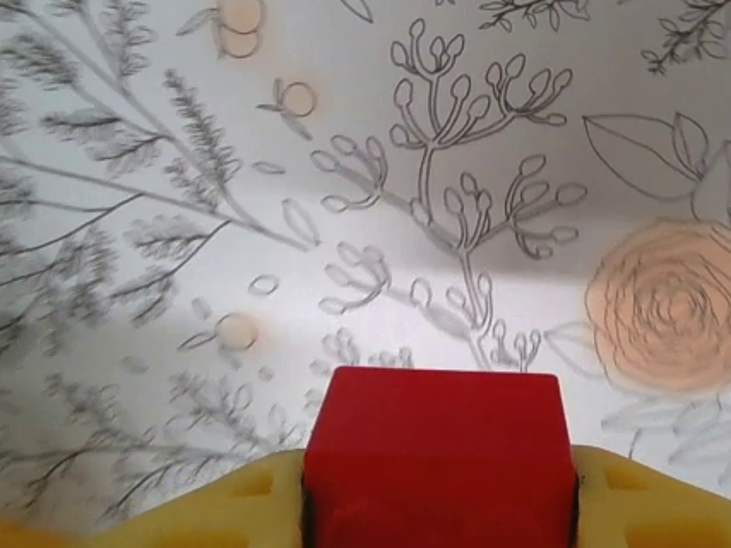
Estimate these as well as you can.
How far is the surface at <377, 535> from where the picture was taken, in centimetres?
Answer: 8.1 centimetres
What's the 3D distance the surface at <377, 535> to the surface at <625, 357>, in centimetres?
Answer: 8.1 centimetres
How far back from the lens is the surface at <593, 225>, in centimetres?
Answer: 13.2 centimetres
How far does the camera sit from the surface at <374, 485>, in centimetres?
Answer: 8.0 centimetres
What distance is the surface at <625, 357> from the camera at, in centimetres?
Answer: 14.0 centimetres
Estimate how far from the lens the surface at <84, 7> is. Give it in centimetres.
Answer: 13.8 centimetres
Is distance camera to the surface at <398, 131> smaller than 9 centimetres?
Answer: no
